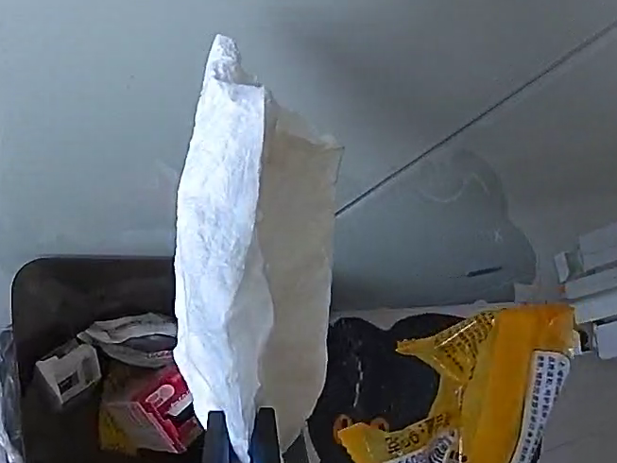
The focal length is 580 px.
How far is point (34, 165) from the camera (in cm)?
23.6
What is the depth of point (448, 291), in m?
0.769
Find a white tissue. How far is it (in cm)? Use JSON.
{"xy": [260, 178], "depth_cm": 11.2}
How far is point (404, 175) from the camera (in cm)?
29.4
